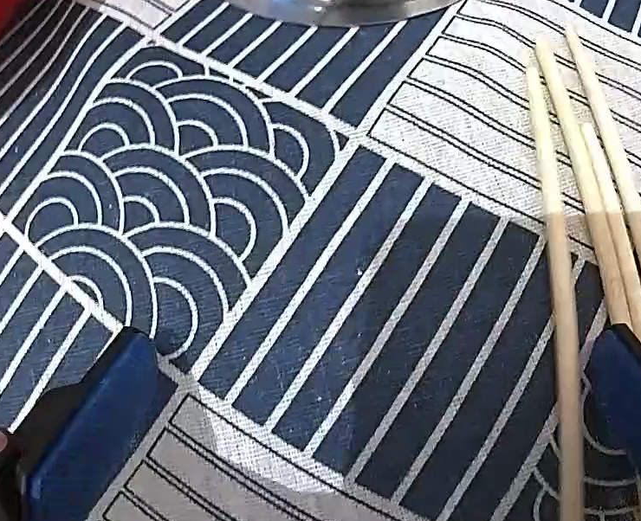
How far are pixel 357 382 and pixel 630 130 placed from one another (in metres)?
0.100

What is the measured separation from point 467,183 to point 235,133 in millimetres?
62

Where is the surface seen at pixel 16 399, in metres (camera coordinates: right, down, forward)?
(-0.081, 0.039, 0.123)

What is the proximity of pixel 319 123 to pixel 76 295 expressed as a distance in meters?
0.079

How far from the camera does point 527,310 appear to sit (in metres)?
0.117

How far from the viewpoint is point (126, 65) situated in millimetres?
149

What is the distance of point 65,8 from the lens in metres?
0.162

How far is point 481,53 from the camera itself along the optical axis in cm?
13.8

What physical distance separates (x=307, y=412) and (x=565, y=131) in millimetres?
97

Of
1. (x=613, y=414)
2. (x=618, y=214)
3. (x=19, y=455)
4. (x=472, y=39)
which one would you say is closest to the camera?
(x=19, y=455)

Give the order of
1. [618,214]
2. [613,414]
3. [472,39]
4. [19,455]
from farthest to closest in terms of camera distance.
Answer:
[472,39] → [618,214] → [613,414] → [19,455]

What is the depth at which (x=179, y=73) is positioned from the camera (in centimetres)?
14.6

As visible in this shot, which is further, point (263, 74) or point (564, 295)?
point (263, 74)

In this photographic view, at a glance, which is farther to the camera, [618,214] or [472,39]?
[472,39]

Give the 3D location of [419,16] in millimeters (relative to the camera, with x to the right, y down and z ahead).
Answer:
(29, -72, 145)

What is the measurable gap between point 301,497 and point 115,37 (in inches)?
5.67

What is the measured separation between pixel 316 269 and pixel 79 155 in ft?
0.255

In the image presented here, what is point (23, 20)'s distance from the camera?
16.5cm

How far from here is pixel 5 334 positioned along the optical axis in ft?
0.420

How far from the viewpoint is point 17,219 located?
0.454 ft

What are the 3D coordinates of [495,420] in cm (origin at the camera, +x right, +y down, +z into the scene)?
(3.8, 3.6, 11.0)

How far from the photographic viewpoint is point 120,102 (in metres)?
0.145
